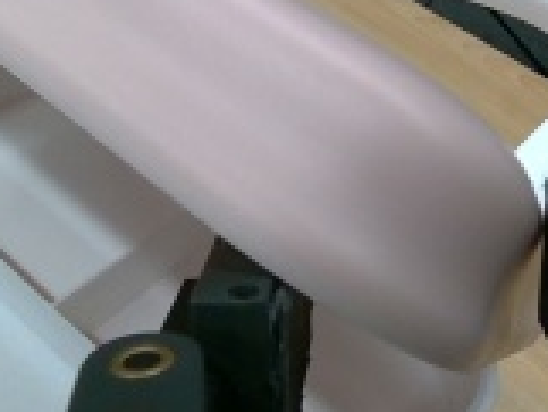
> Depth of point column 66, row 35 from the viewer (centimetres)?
9cm
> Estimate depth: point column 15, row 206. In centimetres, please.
26cm
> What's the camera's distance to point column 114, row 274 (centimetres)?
23cm
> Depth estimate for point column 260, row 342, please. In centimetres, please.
7cm
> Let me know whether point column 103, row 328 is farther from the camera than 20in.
no
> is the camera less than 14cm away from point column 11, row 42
yes
